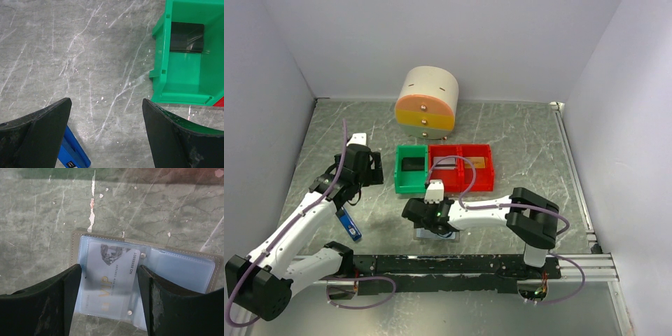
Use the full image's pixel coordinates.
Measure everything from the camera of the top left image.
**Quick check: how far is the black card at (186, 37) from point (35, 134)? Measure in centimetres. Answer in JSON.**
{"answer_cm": 31.5}

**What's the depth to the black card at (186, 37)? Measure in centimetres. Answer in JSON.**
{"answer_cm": 28.5}

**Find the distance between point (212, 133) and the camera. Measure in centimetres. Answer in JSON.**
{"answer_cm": 6.6}

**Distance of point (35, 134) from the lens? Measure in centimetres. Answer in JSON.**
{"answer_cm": 8.4}

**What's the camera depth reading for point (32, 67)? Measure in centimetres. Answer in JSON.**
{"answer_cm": 30.0}

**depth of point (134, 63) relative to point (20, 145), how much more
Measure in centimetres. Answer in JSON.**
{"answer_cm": 22.5}

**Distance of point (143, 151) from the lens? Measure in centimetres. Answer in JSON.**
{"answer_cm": 29.8}

